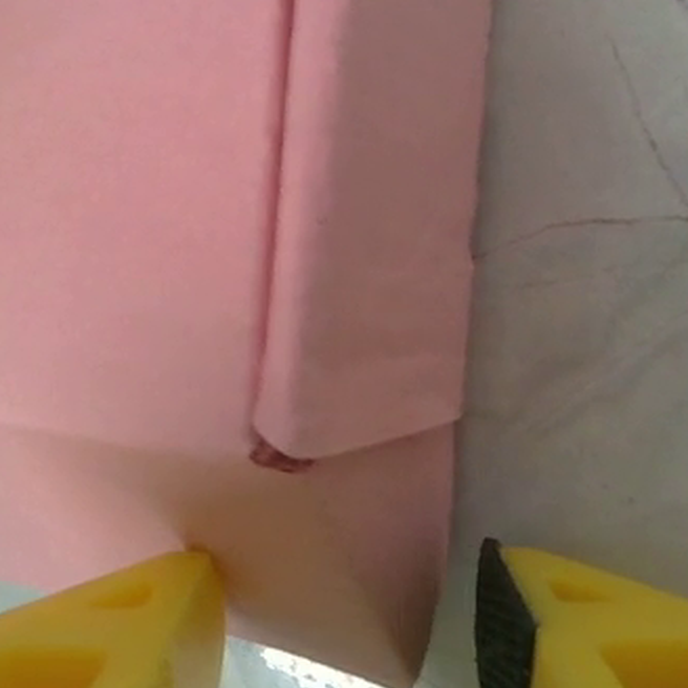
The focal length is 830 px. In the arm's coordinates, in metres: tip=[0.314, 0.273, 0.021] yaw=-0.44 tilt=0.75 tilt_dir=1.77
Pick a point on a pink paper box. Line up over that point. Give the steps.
Pink paper box: at (101, 217)
Spot straight below the gripper: (353, 592)
Error right in the image ≈ -0.013 m
Error up in the image ≈ 0.040 m
Image right, in the arm's axes = (cos(yaw), sin(yaw)) = (cos(-0.44), sin(-0.44)) = (0.905, -0.426)
Image up, in the arm's axes = (-sin(yaw), cos(yaw)) = (0.426, 0.905)
Move = error right × image right + error up × image up = -0.013 × (0.905, -0.426) + 0.040 × (0.426, 0.905) = (0.005, 0.042) m
New position = tip + move = (0.314, 0.273) + (0.005, 0.042) = (0.319, 0.315) m
Length of the move = √(0.005² + 0.042²) = 0.042 m
Already lined up (within 0.02 m)? 0.042 ≥ 0.02, so no
